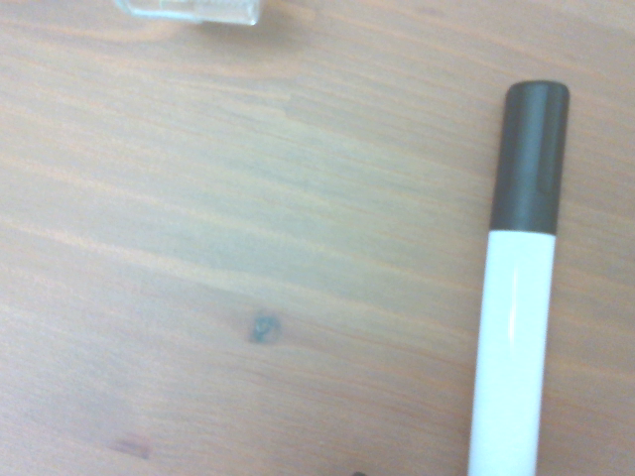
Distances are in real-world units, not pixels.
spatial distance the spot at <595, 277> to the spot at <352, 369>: 7 cm
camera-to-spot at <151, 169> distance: 16 cm
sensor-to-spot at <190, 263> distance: 16 cm
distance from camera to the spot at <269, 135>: 16 cm
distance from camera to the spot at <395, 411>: 16 cm
